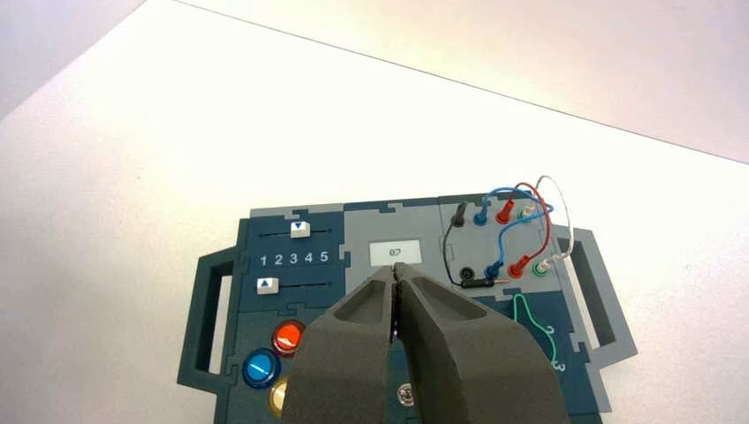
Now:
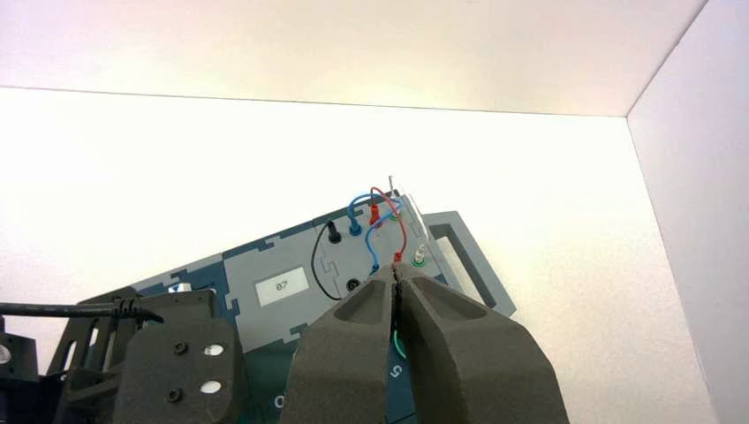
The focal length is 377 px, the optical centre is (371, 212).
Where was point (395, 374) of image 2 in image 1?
hidden
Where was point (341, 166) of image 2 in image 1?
[466, 151]
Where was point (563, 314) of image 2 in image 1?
[673, 374]
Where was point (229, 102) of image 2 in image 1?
[367, 59]
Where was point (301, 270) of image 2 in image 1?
[417, 243]
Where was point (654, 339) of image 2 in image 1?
out of view
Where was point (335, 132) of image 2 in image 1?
[467, 115]
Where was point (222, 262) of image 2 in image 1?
[342, 213]
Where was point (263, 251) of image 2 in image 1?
[384, 214]
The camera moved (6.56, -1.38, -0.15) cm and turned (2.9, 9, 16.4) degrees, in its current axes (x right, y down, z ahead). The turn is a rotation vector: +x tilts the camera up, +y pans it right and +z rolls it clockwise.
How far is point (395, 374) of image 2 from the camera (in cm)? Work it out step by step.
Match in image 1: hidden, so can't triangulate
Depth ≈ 31.2 cm
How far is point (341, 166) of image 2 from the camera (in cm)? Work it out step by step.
Match in image 1: (466, 151)
Lens distortion: small
With the camera's turn undone = (466, 151) rotated by (-2.9, -9, -16.4) degrees = (388, 156)
Disparity in x = 388 - 341 = 47 px
Pixels from centre = 388 - 371 = 17 px
Depth = (focal length · move right - pixels from centre · move ahead) / disparity = (377 · 6.56 - 17 · (-0.15)) / 47 = (2473.12 - (-2.55)) / 47 = 2475.67 / 47 = 52.7 cm
